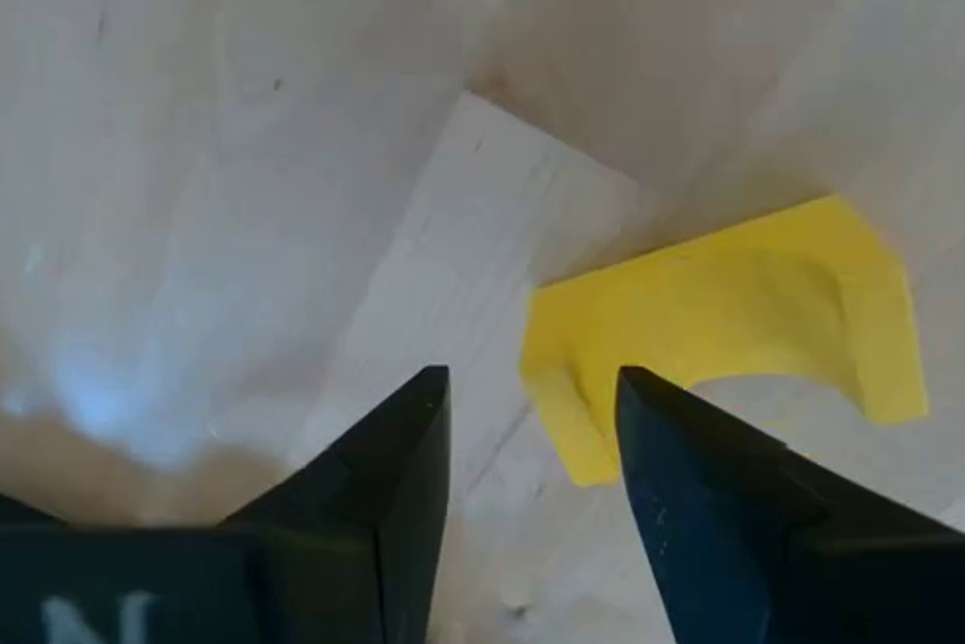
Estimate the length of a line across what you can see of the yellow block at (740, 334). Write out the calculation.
Real size ≈ 6.5 cm
Opposite edges: (522, 380), (910, 299)
Size in pixels = √((910 − 522)² + (380 − 299)²) = 396 px
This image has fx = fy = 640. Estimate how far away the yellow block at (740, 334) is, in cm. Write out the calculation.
Depth = focal length × real size ÷ size in pixels = 640 × 6.5 ÷ 396 = 10.5 cm
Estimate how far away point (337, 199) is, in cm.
13.4
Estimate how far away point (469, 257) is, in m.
0.135
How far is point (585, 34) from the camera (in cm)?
11.1
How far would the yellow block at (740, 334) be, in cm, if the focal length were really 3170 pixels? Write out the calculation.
Depth = focal length × real size ÷ size in pixels = 3170 × 6.5 ÷ 396 = 52.0 cm
